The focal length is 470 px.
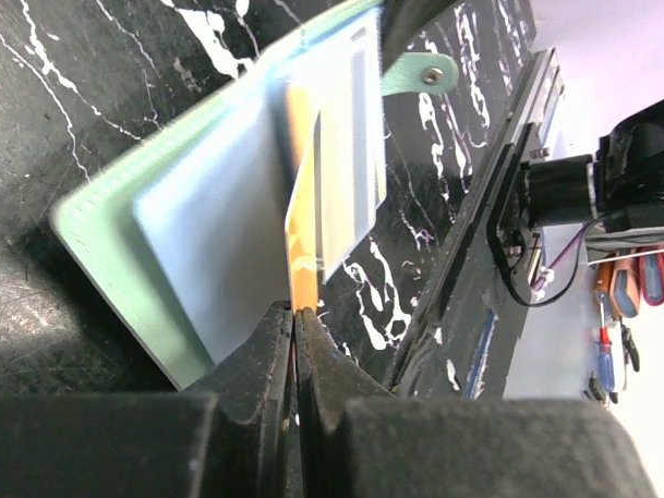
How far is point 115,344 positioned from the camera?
0.435ft

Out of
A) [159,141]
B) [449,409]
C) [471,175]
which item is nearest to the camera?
[449,409]

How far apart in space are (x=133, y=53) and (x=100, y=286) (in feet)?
0.248

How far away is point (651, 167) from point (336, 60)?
328 mm

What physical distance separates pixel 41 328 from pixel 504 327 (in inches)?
14.68

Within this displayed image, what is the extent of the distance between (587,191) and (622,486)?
1.470 feet

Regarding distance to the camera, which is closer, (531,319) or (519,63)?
(531,319)

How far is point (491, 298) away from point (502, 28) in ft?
0.902

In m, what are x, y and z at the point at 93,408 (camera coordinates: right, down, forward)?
(-0.017, 0.011, 0.032)

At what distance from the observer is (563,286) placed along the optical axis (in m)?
0.586

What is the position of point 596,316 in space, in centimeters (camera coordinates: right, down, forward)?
(42.2, 10.8, 77.7)

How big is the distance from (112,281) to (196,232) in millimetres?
28

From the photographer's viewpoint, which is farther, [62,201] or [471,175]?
[471,175]

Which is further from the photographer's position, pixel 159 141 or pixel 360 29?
pixel 360 29

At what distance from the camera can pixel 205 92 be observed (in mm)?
168

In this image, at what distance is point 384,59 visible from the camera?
0.632ft

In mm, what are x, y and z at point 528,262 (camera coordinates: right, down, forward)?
(188, 13, 466)

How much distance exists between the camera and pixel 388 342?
0.259 meters

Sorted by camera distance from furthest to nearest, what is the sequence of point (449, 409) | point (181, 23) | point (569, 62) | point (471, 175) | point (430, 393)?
point (569, 62) → point (471, 175) → point (430, 393) → point (181, 23) → point (449, 409)

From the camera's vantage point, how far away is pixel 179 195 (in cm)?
13.4

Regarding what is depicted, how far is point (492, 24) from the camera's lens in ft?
1.507

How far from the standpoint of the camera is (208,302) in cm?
14.6

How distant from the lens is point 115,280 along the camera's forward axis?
0.408 ft
